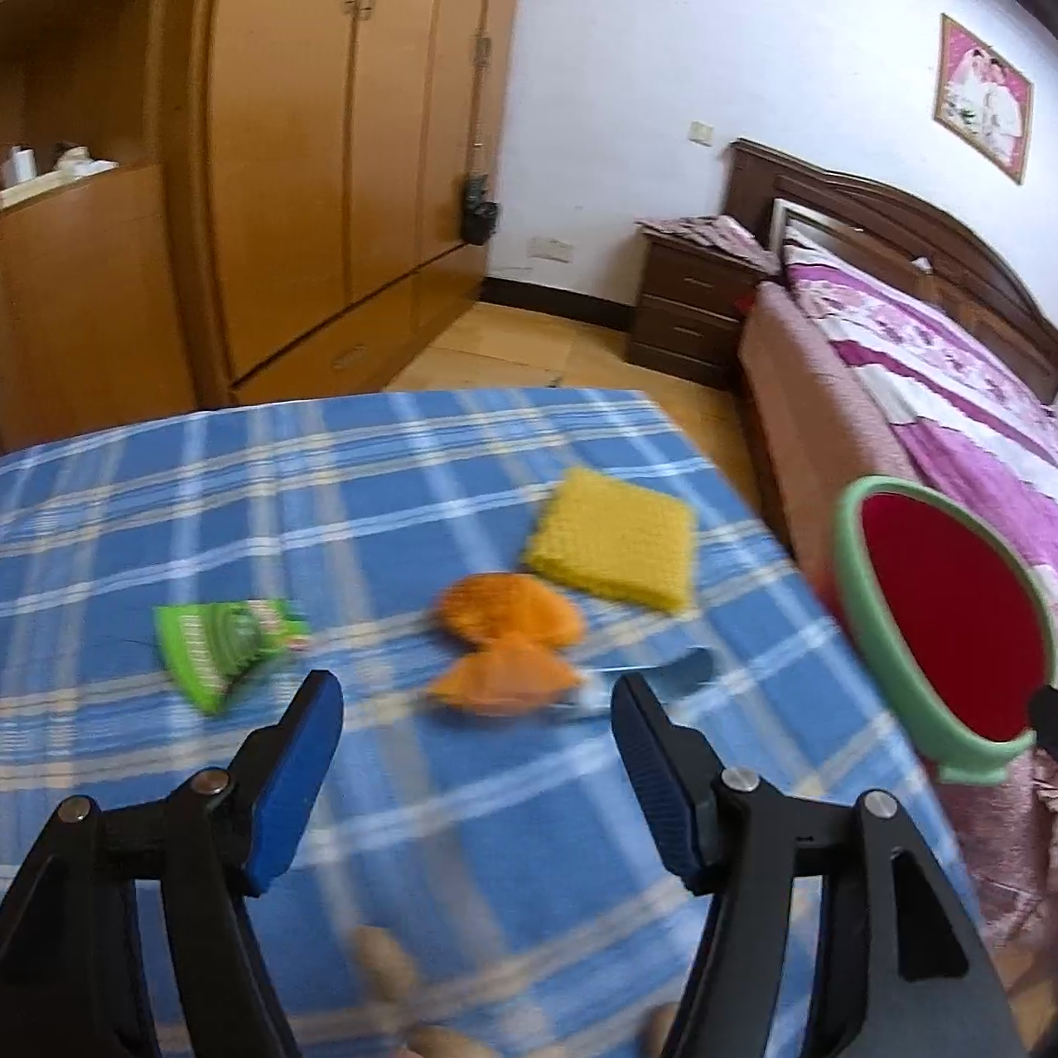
Operator: If a flashlight at the green snack wrapper were aimed straight at the yellow sponge, which way across the photo would its beam point, right or left?
Robot: right
Operator: A guess about which side of the yellow sponge the green snack wrapper is on turned out incorrect. Which side was guessed, left or right?
Robot: right
